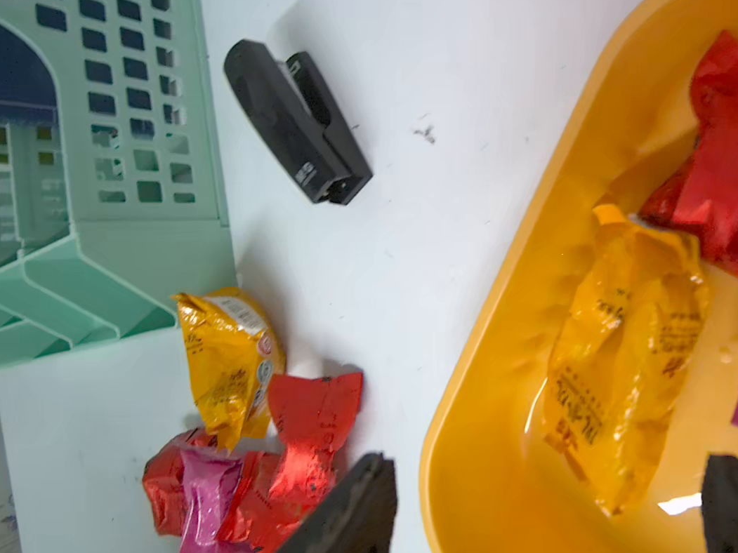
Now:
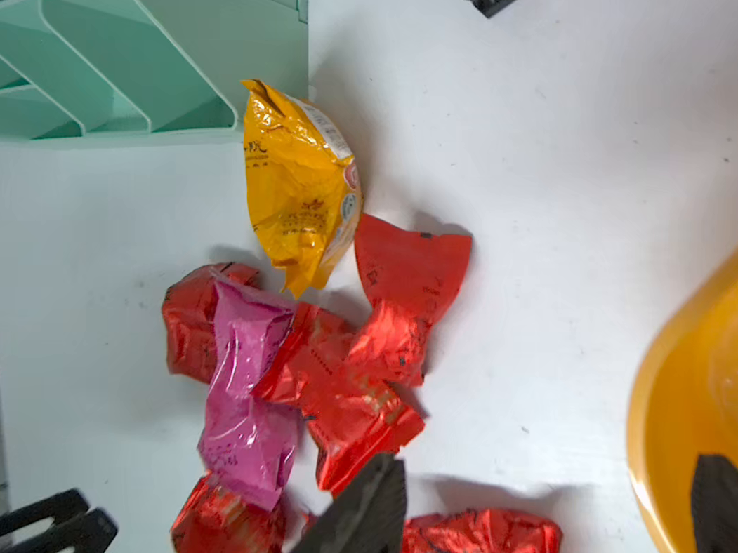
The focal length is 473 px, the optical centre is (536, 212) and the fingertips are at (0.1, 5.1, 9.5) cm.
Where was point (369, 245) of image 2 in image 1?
[278, 400]
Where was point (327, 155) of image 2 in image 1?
[243, 334]
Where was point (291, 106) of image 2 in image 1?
[209, 305]
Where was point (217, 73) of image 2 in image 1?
[157, 291]
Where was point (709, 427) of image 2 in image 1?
[521, 488]
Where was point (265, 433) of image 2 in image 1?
out of view
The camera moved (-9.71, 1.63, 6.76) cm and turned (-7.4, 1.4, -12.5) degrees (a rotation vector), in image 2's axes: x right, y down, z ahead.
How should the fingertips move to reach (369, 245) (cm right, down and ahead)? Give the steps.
Same point in image 1: (278, 400)
Lens distortion: small
With the camera's turn undone = (278, 400) rotated by (7.4, -1.4, 12.5) degrees = (244, 276)
Shift in x = 244 - 369 = -125 px
Pixels from centre = 244 - 536 = -292 px
Depth = (focal length · move right - pixels from centre · move ahead) / shift = (473 · (-9.71) - (-292) · 6.76) / (-125) = (-4592.83 - (-1973.92)) / (-125) = -2618.91 / (-125) = 21.0 cm
Right of the camera = (x - centre x) · depth / focal length = (369 - 536) · 21.0 / 473 = -7.4 cm
Down from the camera = (y - centre y) · depth / focal length = (245 - 212) · 21.0 / 473 = 1.5 cm
Offset = (right, down, depth) - fingertips = (-7.4, 1.5, 21.0) - (0.1, 5.1, 9.5) = (-7.5, -3.6, 11.5) cm
Would closing now pinch that exact spot? no
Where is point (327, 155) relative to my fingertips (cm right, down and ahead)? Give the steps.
Same point in image 1: (243, 334)
Lens distortion: small
With the camera's turn undone = (243, 334) rotated by (7.4, -1.4, 12.5) degrees = (219, 206)
Shift in x = 219 - 327 = -108 px
Pixels from centre = 219 - 536 = -317 px
Depth = (focal length · move right - pixels from centre · move ahead) / shift = (473 · (-9.71) - (-317) · 6.76) / (-108) = (-4592.83 - (-2142.92)) / (-108) = -2449.91 / (-108) = 22.7 cm
Right of the camera ≈ -10.1 cm
Down from the camera ≈ -2.5 cm
Offset = (right, down, depth) - fingertips = (-10.1, -2.5, 22.7) - (0.1, 5.1, 9.5) = (-10.2, -7.6, 13.2) cm
Would closing now pinch that exact spot? no
